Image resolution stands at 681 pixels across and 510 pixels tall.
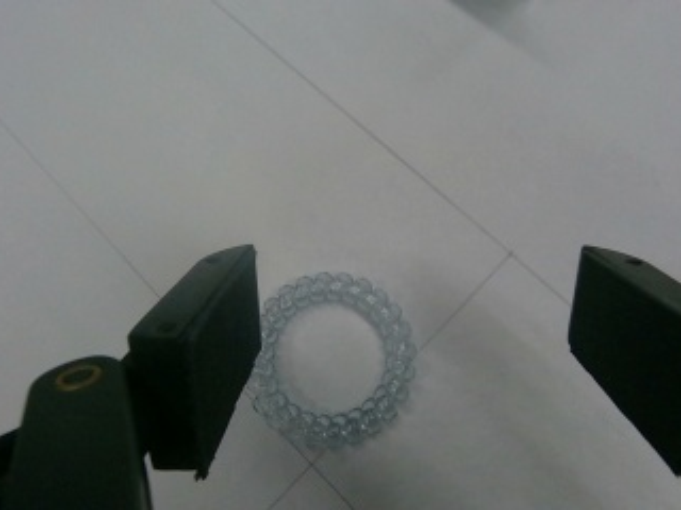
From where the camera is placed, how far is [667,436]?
7.1 cm

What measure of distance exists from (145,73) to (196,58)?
2.1 cm

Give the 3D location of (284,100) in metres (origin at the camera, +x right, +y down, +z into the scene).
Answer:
(-0.020, -0.057, 0.171)

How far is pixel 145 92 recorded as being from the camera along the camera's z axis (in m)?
0.18

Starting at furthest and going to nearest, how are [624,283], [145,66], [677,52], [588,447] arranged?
[145,66], [677,52], [588,447], [624,283]

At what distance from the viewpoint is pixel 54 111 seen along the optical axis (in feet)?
0.60

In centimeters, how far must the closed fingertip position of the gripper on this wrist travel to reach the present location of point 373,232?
4.8

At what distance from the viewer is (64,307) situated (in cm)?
16.6

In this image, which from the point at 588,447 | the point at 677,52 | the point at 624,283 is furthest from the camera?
the point at 677,52

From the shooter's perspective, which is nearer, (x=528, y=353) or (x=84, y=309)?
(x=528, y=353)

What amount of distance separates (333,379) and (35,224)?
123mm

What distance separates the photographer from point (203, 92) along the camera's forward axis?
177 millimetres

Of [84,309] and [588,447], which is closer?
[588,447]

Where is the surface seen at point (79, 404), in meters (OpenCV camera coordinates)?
(-0.034, 0.020, 0.063)

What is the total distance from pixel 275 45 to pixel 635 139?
134 millimetres

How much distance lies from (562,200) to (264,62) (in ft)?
0.39

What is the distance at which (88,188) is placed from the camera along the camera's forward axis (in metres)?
0.17

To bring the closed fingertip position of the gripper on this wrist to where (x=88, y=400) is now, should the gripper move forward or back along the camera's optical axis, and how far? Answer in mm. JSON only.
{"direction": "back", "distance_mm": 48}

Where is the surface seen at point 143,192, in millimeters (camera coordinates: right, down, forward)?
(-71, -23, 171)

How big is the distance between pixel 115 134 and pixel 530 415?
0.576ft

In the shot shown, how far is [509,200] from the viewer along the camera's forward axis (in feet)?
0.50

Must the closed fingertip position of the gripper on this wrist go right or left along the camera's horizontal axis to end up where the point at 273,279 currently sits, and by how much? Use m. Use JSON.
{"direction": "left", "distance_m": 0.039}

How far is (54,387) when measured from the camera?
6.6 cm

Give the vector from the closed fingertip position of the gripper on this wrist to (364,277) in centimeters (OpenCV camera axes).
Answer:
(-0.8, -0.1, 4.2)

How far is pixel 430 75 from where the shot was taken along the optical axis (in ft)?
0.54

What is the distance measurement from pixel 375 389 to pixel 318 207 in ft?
0.21

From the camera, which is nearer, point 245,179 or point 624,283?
point 624,283
